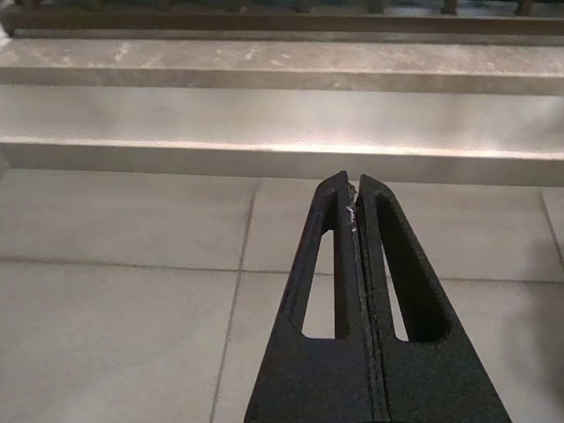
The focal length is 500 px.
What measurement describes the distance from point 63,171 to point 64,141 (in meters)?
0.078

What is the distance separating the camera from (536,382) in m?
0.744

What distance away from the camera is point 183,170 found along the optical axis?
1076 mm

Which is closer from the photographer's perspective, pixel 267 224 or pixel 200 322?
pixel 200 322

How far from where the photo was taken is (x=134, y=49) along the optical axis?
915mm

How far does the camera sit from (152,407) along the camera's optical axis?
0.770 m

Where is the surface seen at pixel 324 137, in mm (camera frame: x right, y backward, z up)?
(85, -985, 147)

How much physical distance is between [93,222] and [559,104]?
2.981ft

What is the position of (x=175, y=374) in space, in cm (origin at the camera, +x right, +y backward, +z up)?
(-16.7, -79.9, -25.8)

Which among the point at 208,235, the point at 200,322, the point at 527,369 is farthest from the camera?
the point at 208,235

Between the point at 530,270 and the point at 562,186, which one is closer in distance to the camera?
the point at 530,270

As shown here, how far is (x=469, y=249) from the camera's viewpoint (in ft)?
2.982

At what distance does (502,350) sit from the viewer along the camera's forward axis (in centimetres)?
78.2

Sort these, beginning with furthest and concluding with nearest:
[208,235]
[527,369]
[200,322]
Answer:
[208,235] > [200,322] > [527,369]

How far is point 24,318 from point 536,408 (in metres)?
0.849

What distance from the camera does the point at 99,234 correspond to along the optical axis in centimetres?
99.5

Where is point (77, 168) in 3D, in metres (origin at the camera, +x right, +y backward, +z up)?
(-0.443, -1.109, 0.095)

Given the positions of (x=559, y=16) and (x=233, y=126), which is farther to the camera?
(x=233, y=126)

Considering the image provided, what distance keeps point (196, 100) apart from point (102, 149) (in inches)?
9.86

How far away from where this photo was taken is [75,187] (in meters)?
1.079

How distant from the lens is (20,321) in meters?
0.883

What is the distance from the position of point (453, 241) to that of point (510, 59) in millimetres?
337

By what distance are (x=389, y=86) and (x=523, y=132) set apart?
11.36 inches
